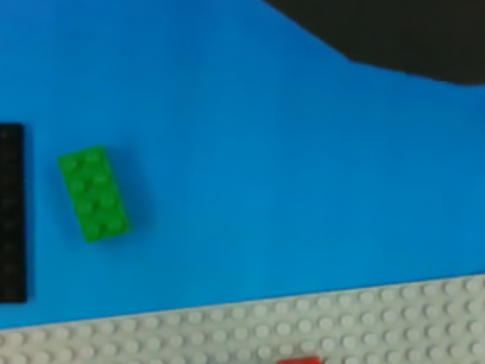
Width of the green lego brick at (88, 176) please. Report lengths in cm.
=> 1.7
